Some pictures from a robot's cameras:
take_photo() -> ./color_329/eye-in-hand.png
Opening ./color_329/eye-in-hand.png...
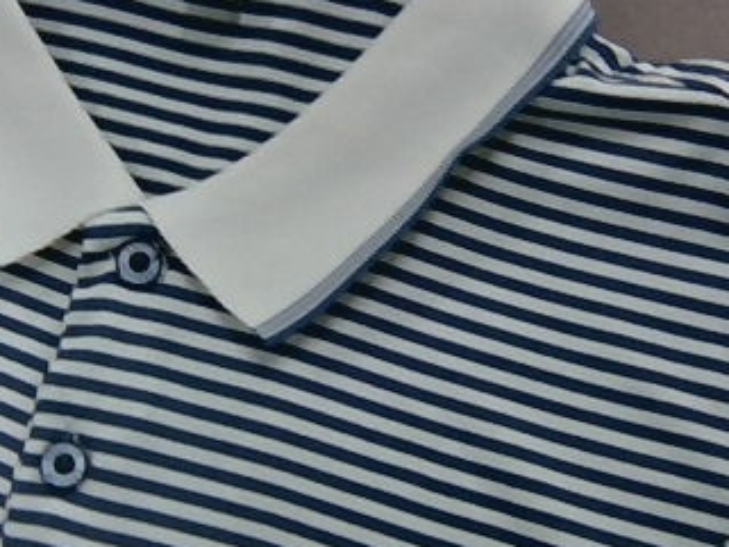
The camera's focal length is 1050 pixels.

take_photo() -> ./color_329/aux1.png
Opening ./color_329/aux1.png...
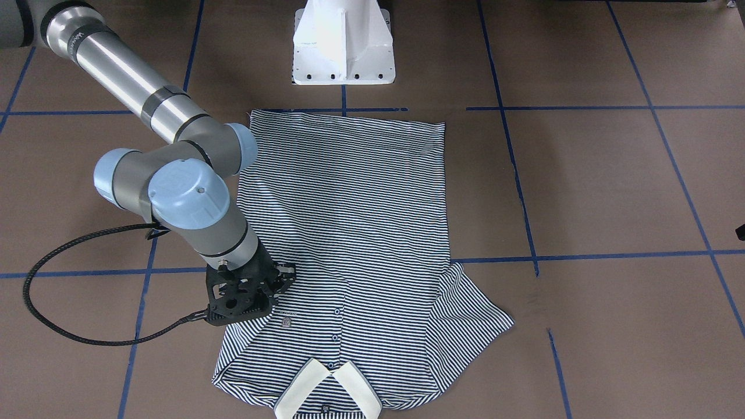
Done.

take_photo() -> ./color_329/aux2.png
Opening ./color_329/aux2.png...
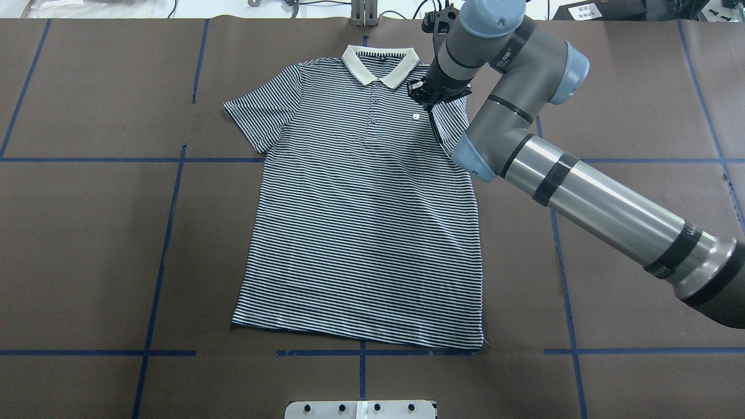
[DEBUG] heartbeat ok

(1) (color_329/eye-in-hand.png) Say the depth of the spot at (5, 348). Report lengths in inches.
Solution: The z-distance from the camera to the spot at (5, 348) is 9.9 inches.
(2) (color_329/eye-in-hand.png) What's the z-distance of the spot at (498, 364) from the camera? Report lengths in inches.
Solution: From where the picture was taken, the spot at (498, 364) is about 9.4 inches away.
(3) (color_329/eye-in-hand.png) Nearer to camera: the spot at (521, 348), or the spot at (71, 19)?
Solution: In the depth comparison of the spot at (521, 348) and the spot at (71, 19), the closer one is the spot at (521, 348).
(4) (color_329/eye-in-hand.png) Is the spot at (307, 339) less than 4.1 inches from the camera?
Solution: no
